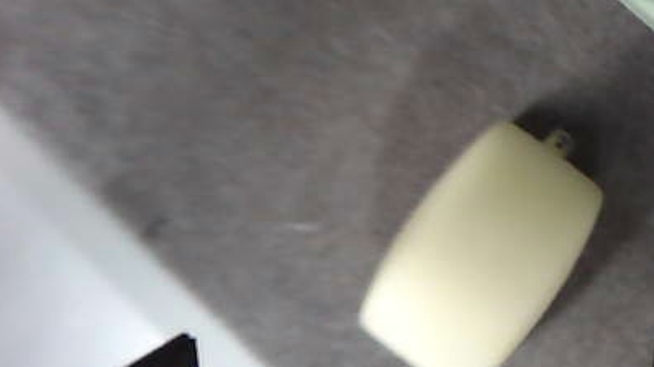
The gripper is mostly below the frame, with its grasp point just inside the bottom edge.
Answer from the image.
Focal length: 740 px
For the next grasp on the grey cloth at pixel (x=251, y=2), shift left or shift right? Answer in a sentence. Aligning the TCP with the grey cloth at pixel (x=251, y=2) requires a shift to the left.
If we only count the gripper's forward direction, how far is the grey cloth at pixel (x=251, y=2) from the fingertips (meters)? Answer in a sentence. Depth-wise, along the approach, the grey cloth at pixel (x=251, y=2) lies in front of the fingers by 0.111 meters.
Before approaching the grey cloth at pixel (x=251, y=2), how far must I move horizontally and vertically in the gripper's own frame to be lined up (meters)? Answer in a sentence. The in-plane displacement from the gripper axis to the grey cloth at pixel (x=251, y=2) amounts to 0.049 meters to the left and 0.043 meters up.
